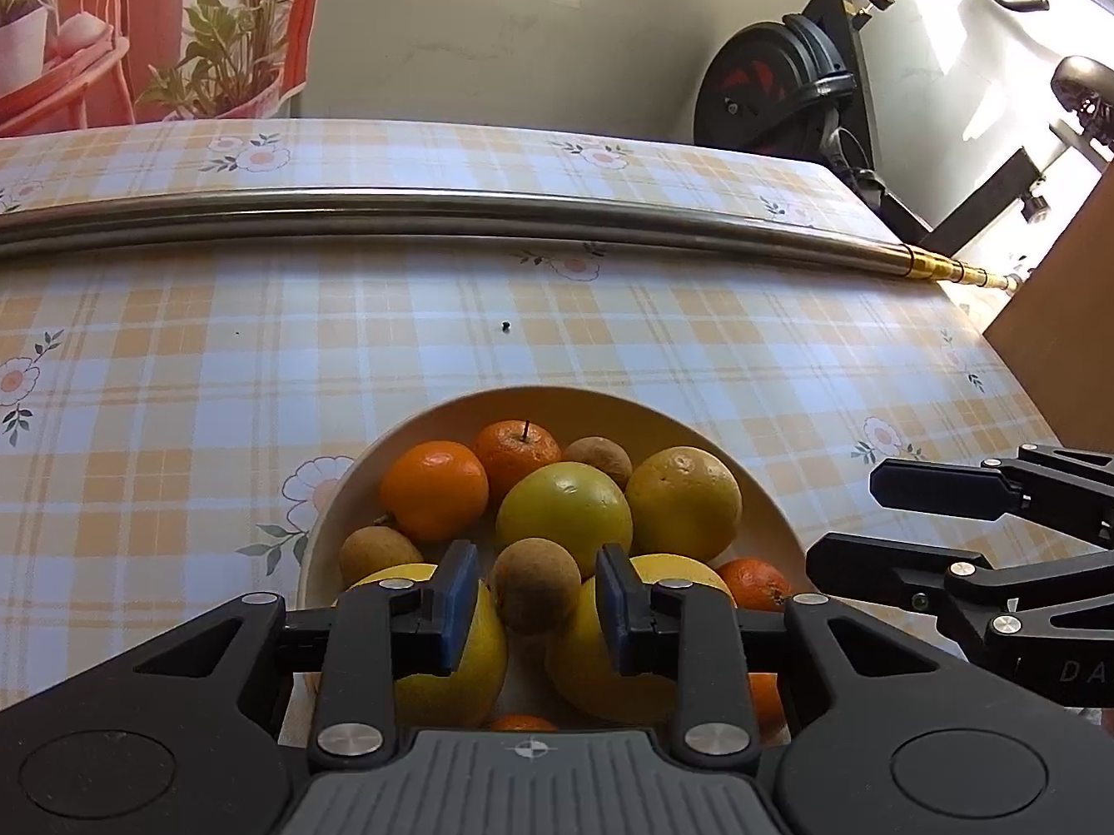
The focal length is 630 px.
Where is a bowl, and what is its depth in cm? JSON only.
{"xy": [569, 411], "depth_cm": 26.6}
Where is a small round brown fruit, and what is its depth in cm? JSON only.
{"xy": [533, 580], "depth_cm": 17.7}
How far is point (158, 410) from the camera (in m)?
0.240
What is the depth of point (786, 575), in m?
0.237
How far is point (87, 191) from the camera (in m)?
0.319
